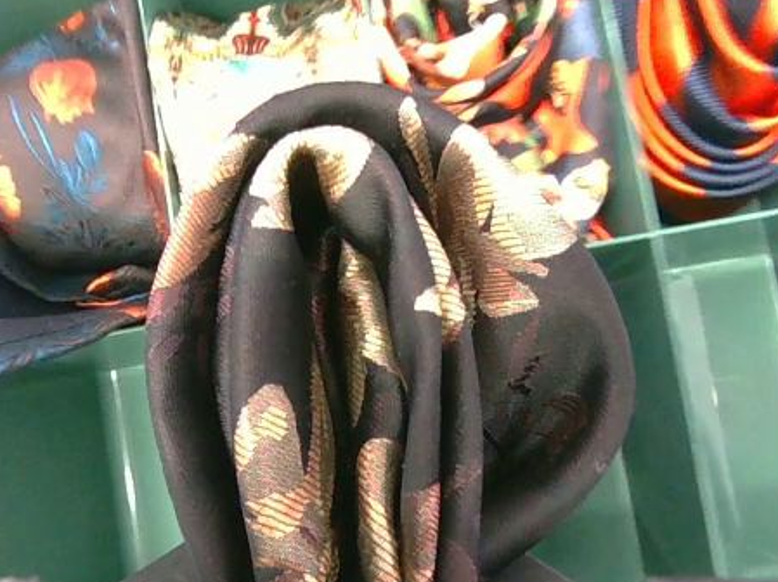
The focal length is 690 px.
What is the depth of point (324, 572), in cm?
7.9
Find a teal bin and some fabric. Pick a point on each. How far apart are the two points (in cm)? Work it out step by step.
Teal bin: pixel (761, 466), depth ≈ 22.1 cm
Fabric: pixel (390, 359), depth ≈ 8.4 cm
Offset in the image plane ≈ 13.3 cm
Depth offset = 22.1 − 8.4 = 13.7 cm
Distance = √(offset in the image plane² + depth offset²) = √(13.3² + 13.7²) = 19.1 cm
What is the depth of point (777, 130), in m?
0.173
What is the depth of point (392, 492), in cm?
8.3
